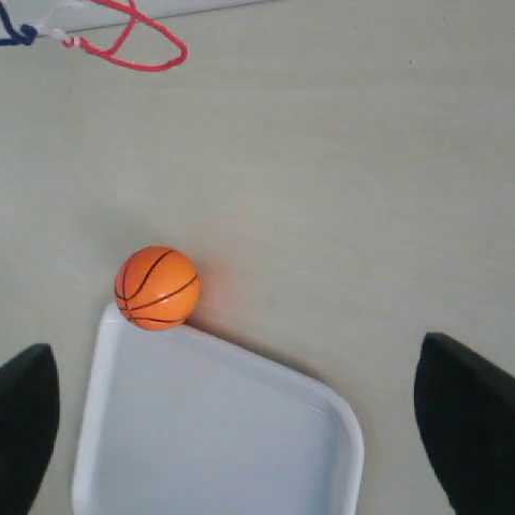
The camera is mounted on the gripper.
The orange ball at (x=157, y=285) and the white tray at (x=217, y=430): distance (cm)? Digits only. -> 10.7
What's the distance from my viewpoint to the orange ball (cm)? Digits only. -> 32.5
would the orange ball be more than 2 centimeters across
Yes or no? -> yes
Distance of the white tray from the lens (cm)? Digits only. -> 35.0
